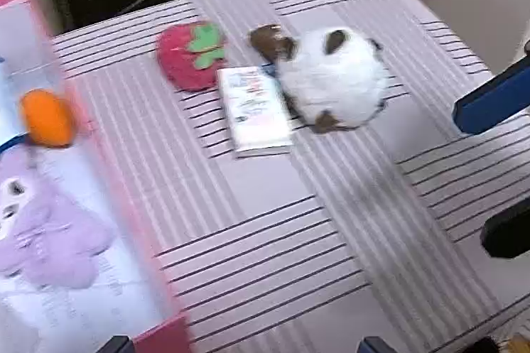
Should the white panda plush near (332, 74) go down or up in the frame in order to reach the purple plush near (23, 225)?
=> down
Which side of the image would the purple plush near (23, 225) move toward on its way to the white panda plush near (332, 74), the left or the right?
=> right
Answer right or left: where is the white panda plush near (332, 74) relative to the orange sponge in the photo?
=> right
To get to the purple plush near (23, 225), what vertical direction in the photo does the orange sponge need to move in?
=> down
